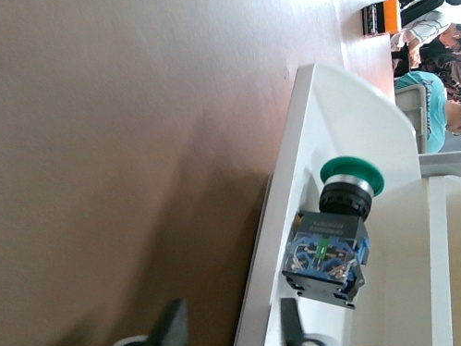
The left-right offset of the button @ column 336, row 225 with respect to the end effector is 5.7 centimeters to the right.
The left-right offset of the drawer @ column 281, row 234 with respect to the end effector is 2.4 centimeters to the right.
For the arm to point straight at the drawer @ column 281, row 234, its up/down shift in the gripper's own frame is 3.1 centimeters up.
